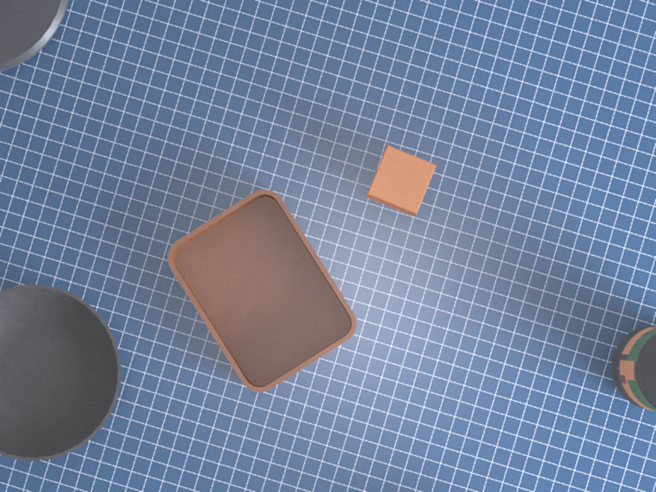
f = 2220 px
[request] The bowl at 53,372 — depth in feet?
[reply] About 6.5 feet
[request] Compute the depth of point 29,43 in camera coordinates. Use feet.
[reply] About 6.5 feet
[request] How far away from the viewer does point 205,322 sit in feet?
[reply] About 6.4 feet
